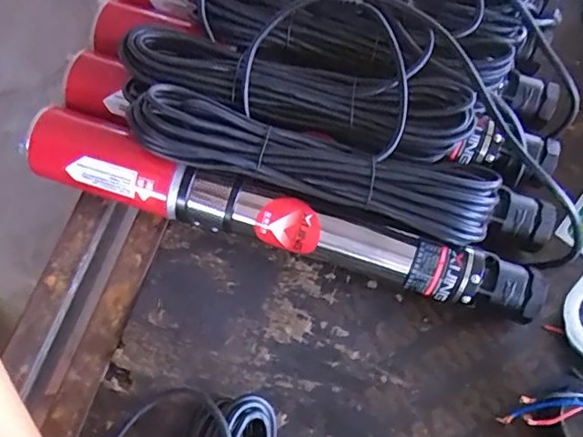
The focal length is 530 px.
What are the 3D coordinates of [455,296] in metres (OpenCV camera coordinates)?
(0.161, 0.077, 0.529)

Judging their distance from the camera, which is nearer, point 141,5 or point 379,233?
point 379,233

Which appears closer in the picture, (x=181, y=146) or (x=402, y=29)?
(x=181, y=146)

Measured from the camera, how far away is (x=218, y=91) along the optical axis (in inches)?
20.70

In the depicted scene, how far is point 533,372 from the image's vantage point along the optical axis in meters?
0.532

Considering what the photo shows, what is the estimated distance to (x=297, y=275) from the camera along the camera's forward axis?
560 mm

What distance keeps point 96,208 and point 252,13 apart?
10.59 inches

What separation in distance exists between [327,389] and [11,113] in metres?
1.613

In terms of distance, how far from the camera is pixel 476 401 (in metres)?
0.512

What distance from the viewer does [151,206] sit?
535 mm

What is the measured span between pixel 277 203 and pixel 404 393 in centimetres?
22.1

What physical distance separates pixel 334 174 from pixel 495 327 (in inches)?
8.85

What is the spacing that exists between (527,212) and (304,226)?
0.761 feet

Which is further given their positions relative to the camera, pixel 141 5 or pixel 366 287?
pixel 141 5

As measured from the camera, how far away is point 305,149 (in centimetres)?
50.4

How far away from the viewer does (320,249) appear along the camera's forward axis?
0.534m

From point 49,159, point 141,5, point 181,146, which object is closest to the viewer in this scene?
point 181,146

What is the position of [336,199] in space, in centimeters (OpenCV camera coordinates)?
(4.3, -1.8, 50.4)

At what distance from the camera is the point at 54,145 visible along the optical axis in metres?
0.534

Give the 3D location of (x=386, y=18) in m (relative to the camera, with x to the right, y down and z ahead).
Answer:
(0.093, -0.198, 0.527)

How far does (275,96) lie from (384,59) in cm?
12.0

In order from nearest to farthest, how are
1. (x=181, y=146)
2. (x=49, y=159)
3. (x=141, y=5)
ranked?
(x=181, y=146), (x=49, y=159), (x=141, y=5)

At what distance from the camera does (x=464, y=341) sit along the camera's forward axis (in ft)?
1.730
